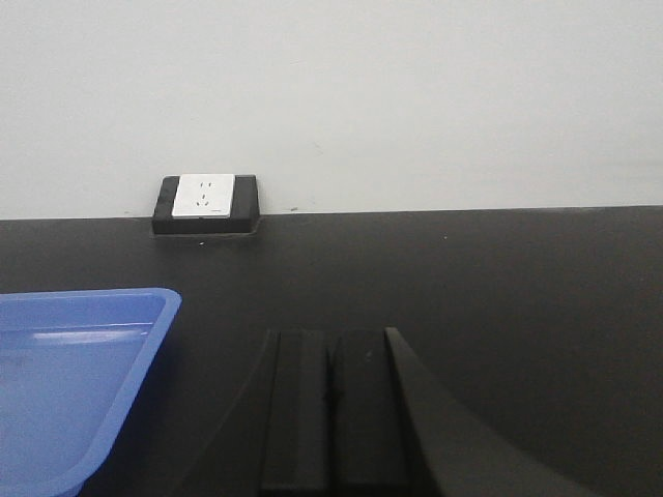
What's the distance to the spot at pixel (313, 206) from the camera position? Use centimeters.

84.5cm

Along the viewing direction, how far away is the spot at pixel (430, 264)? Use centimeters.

63.1cm

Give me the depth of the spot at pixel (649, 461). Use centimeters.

32.8cm

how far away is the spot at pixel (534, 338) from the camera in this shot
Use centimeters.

46.9cm

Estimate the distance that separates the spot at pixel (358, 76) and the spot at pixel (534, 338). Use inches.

18.8in

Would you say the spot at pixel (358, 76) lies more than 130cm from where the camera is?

nope

